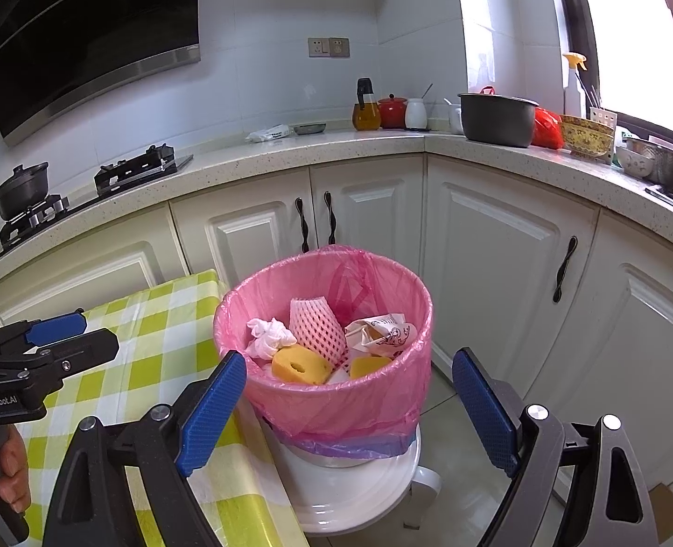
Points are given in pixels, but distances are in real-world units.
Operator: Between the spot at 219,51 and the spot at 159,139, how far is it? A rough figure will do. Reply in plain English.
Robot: Looks like 40 centimetres.
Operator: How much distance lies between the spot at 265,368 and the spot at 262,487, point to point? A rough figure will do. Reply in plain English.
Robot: It comes to 16 centimetres.
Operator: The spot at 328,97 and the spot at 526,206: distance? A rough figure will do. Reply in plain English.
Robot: approx 91 centimetres
